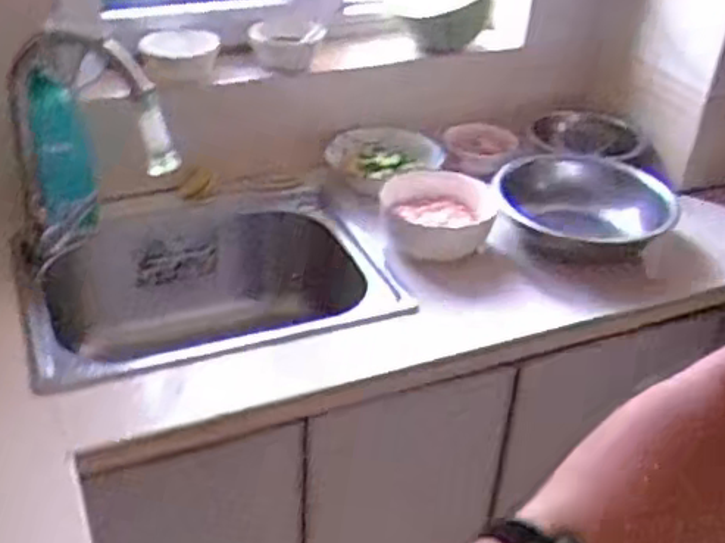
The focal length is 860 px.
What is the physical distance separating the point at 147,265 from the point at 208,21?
0.439 metres

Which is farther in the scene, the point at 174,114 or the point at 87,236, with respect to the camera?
the point at 174,114

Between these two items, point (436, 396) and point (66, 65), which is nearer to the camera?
point (66, 65)

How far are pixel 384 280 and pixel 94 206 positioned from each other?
19.30 inches

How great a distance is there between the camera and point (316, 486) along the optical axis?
1.489m

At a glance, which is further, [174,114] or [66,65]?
[174,114]

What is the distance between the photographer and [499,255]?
1357 mm

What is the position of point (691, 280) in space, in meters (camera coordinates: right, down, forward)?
(0.546, 0.014, 1.442)

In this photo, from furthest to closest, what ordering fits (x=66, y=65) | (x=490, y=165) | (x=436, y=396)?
(x=490, y=165), (x=436, y=396), (x=66, y=65)

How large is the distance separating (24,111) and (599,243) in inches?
35.80

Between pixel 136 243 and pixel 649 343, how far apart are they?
2.846 feet

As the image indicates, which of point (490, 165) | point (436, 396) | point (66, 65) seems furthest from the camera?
point (490, 165)

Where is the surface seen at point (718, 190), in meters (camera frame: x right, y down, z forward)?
(0.658, -0.150, 1.607)

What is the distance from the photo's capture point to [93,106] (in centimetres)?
129.8

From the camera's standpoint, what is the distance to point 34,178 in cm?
131.8

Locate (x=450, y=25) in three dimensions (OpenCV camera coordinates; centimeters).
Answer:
(16.1, -44.8, 156.6)

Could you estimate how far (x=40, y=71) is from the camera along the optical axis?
1.230 meters

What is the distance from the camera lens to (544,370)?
1.405m

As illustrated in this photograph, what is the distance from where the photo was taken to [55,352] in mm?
1098

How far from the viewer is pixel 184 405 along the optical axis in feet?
4.311

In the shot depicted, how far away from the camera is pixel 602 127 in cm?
161.7

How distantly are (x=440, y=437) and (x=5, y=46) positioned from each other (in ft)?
3.006

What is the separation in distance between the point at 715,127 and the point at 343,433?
0.847 m
